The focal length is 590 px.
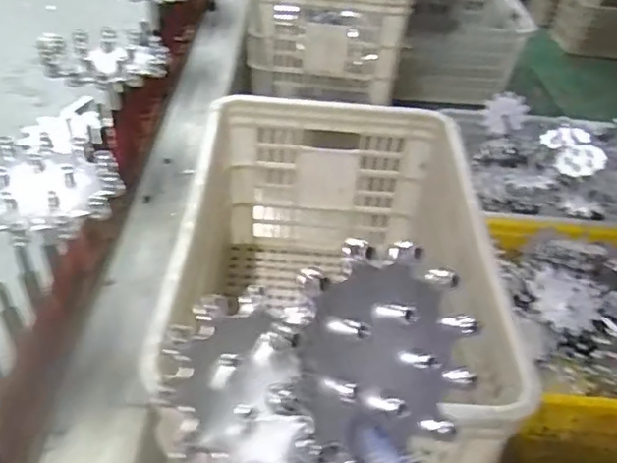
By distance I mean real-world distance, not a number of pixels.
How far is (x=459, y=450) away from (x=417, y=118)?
18.89 inches

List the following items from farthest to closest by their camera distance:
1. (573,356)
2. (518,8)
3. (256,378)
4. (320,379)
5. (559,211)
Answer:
(518,8) → (559,211) → (573,356) → (256,378) → (320,379)

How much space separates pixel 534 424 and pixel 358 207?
2.268 feet

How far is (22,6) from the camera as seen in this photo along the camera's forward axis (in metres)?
1.26

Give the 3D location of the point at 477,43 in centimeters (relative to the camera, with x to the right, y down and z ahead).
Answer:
(64.4, -71.2, 230.7)

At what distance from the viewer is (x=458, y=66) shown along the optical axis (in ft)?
7.77

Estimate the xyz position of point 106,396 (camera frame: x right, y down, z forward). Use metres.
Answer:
(-0.203, 0.166, 0.588)

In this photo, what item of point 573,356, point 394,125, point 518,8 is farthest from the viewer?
point 518,8

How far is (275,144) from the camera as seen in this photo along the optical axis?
2.930ft

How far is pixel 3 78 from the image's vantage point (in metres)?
1.05

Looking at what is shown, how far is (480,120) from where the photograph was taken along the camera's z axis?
1.83 m

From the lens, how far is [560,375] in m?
1.25

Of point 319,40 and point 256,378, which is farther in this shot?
point 319,40

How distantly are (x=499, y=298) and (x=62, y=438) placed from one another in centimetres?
44.8

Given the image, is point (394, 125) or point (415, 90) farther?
point (415, 90)

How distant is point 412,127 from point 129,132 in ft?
1.34

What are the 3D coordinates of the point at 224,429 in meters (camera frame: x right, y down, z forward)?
(-0.054, 0.128, 0.378)

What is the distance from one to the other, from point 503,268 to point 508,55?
1152mm

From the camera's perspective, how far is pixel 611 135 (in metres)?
1.74

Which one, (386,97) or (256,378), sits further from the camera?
(386,97)

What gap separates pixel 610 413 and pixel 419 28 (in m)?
1.64

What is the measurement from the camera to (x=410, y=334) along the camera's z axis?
1.282 ft

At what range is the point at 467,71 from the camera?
2365mm
